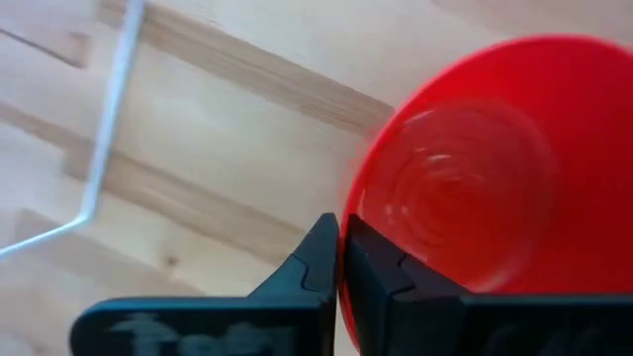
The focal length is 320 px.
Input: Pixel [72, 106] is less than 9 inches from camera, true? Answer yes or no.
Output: Yes.
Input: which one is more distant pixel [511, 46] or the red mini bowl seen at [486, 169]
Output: The red mini bowl seen at [486, 169] sits farther back.
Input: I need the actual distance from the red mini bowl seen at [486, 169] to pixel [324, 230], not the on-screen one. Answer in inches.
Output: I'd say 3.3 inches.
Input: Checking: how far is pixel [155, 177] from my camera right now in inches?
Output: 6.5 inches or so.
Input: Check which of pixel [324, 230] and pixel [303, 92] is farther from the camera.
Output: Looks like pixel [303, 92].
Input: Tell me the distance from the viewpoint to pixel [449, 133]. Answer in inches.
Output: Roughly 5.2 inches.
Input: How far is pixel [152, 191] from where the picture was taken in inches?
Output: Around 6.6 inches.
